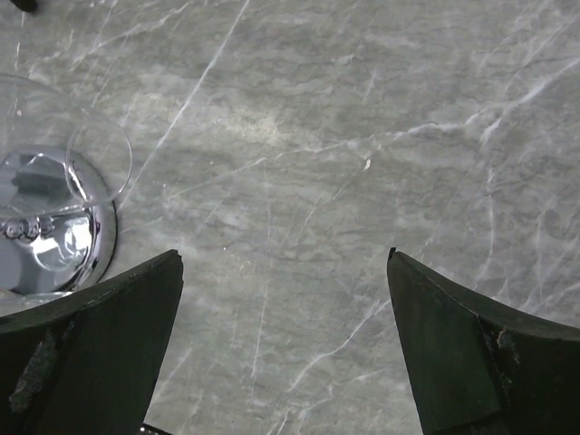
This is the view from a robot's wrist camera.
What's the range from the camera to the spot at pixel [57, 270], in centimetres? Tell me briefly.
31.6 centimetres or so.

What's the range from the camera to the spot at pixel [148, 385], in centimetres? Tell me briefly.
11.6 centimetres or so.

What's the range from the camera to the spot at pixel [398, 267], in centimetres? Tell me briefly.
13.5 centimetres or so.

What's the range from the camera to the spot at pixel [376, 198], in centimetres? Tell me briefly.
28.1 centimetres or so.

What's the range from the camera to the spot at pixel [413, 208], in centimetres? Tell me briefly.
27.6 centimetres or so.

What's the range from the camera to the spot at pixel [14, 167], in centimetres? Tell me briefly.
32.1 centimetres or so.

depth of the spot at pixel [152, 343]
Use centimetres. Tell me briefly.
12.0 centimetres.

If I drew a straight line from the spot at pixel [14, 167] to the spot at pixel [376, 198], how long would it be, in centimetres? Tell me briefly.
roughly 32.4 centimetres

